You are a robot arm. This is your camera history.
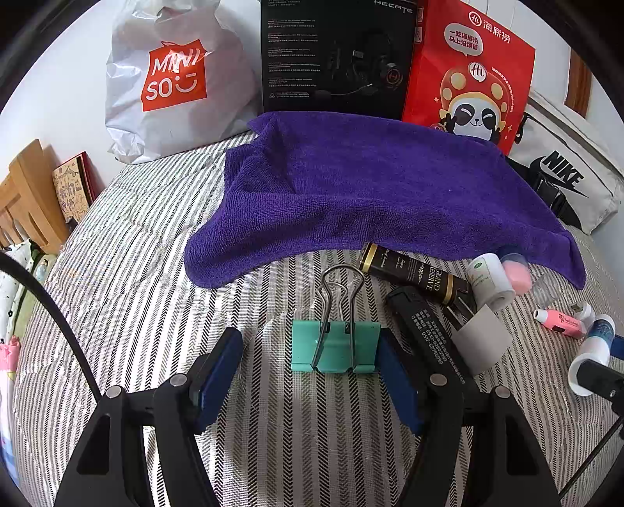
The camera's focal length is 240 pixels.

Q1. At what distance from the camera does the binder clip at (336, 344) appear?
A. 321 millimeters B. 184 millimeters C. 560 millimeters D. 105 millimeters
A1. D.

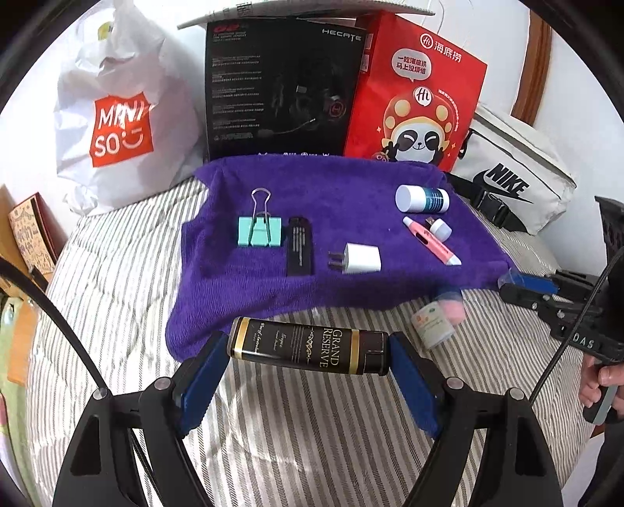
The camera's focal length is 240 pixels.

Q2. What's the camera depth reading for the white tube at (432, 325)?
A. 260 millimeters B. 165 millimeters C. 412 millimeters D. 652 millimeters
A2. B.

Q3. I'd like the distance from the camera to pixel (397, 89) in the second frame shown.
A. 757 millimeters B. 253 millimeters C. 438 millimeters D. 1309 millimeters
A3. B.

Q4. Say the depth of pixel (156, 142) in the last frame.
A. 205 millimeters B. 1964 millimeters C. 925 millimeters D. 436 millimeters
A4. A.

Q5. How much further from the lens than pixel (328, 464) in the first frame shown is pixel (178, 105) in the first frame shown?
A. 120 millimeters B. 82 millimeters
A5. A.

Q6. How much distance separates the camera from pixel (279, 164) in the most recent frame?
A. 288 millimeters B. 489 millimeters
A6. A.

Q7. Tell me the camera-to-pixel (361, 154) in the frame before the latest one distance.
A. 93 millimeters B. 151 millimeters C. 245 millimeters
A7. C.

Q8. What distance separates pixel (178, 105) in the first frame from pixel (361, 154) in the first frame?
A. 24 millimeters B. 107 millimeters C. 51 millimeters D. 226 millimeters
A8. D.

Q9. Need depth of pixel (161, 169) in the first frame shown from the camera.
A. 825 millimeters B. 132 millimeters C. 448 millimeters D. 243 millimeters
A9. D.

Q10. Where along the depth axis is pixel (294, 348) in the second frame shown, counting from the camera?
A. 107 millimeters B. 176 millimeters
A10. A.

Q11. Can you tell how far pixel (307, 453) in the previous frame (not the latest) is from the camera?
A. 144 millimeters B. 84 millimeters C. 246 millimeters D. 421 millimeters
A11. B.

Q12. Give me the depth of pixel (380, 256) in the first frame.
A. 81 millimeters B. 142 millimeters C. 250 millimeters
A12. B.

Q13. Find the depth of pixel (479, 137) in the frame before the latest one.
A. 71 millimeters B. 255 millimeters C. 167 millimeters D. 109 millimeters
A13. B.

